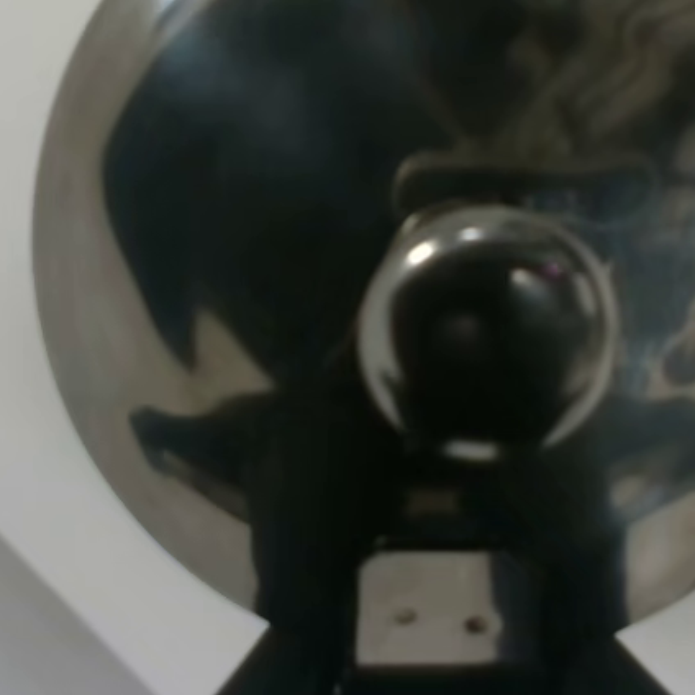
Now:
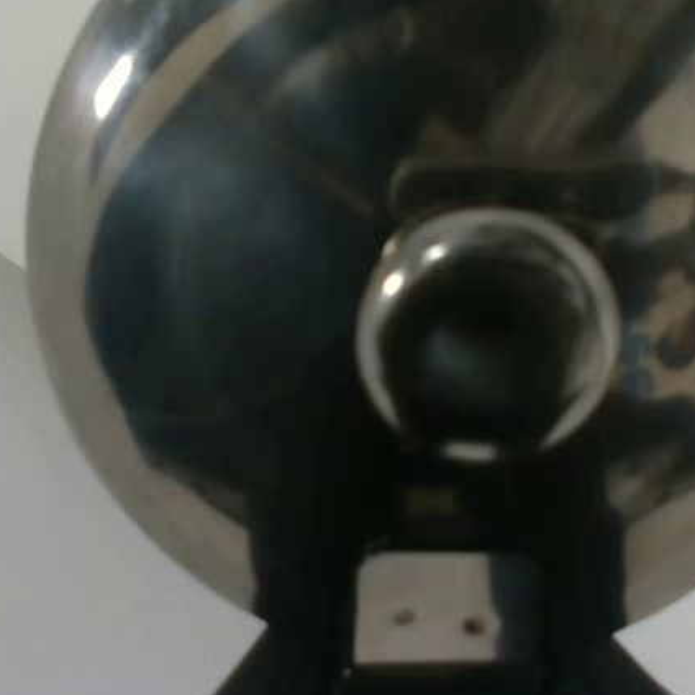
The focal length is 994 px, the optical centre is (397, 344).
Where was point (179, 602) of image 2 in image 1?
out of view
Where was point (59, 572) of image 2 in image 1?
out of view
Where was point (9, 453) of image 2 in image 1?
out of view
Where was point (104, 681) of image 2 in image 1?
out of view
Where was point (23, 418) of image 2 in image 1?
out of view
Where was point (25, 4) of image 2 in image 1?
out of view
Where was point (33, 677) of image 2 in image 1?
out of view
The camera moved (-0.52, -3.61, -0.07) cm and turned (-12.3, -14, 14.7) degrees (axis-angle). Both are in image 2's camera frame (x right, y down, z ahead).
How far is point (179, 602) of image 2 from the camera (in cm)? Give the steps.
In image 1: out of view, so can't triangulate
Depth ~ 43.8 cm
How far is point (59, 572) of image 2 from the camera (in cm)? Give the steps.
In image 1: out of view, so can't triangulate
Depth ~ 43.1 cm
